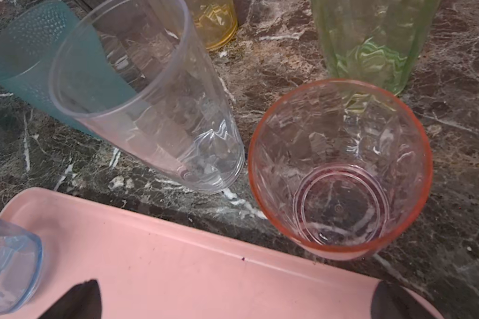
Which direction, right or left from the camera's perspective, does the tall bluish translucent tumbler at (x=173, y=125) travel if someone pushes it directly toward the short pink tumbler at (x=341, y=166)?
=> right
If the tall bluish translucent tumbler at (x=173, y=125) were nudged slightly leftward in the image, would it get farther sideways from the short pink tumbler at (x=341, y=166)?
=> yes
